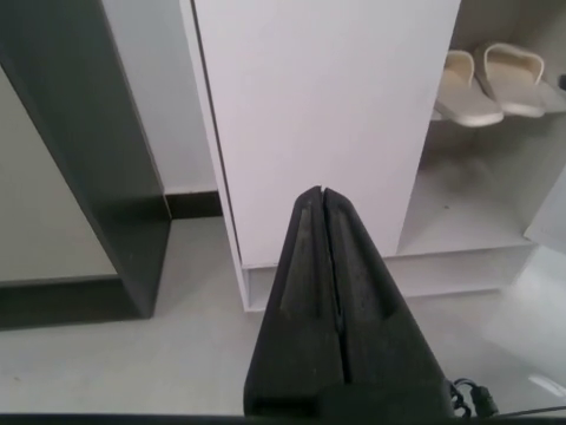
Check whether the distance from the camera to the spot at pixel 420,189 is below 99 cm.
yes
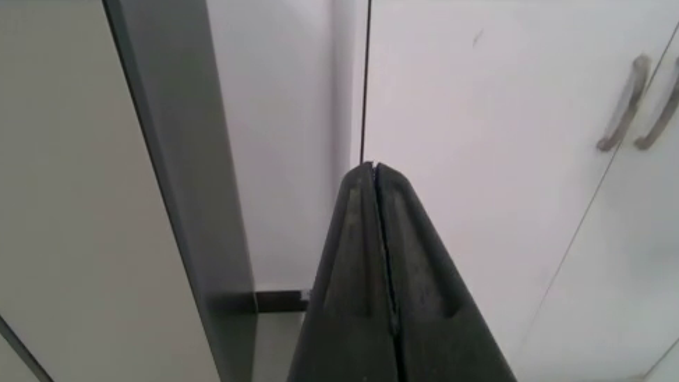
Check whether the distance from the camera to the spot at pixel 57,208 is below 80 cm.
yes
